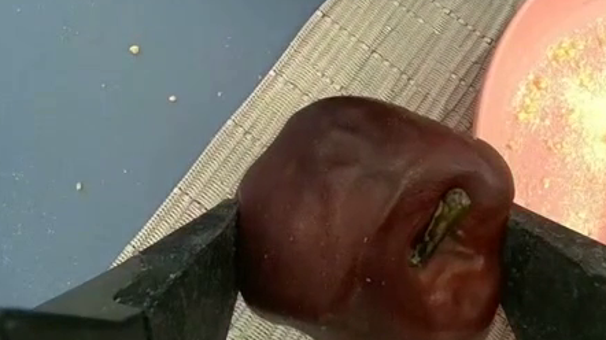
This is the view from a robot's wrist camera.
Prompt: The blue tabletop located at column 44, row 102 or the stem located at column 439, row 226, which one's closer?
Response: Weighing the stem located at column 439, row 226 against the blue tabletop located at column 44, row 102 for camera distance, the nearer is the stem.

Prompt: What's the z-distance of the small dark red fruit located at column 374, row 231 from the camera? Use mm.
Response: The small dark red fruit located at column 374, row 231 sits 79 mm from the camera.

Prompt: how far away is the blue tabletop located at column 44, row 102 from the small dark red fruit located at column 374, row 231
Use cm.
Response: The distance separating the small dark red fruit located at column 374, row 231 and the blue tabletop located at column 44, row 102 is roughly 12.3 cm.

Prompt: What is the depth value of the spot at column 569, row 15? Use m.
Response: Looking through the camera, the spot at column 569, row 15 is about 0.170 m away.

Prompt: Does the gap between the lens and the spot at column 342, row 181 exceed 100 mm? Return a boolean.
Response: false

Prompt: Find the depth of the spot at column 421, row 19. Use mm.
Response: From the lens, the spot at column 421, row 19 is about 168 mm away.

